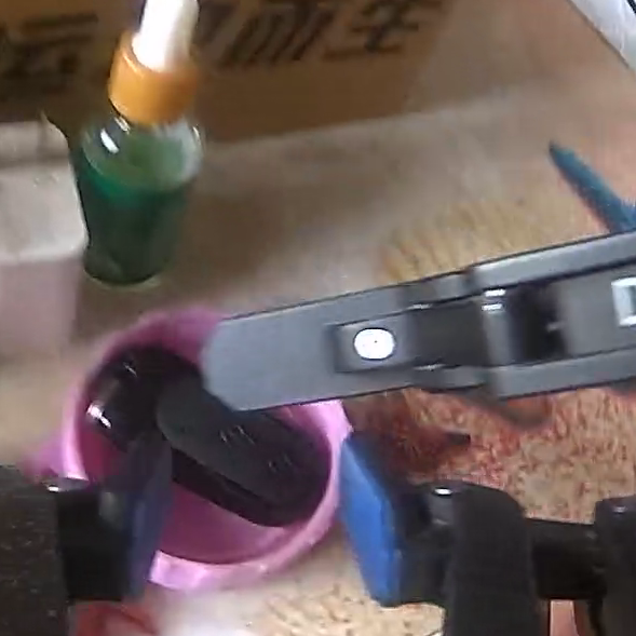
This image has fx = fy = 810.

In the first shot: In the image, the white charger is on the left.
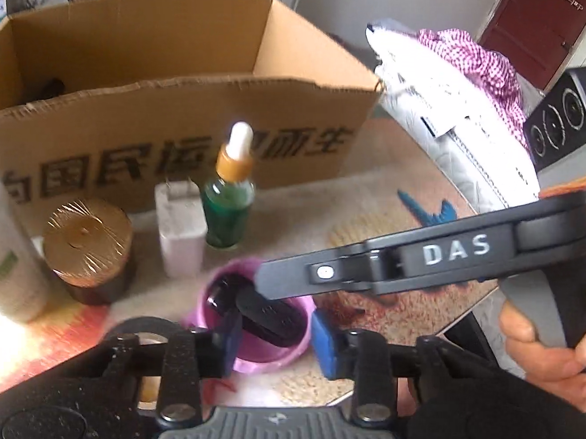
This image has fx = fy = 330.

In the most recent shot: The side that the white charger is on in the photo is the left.
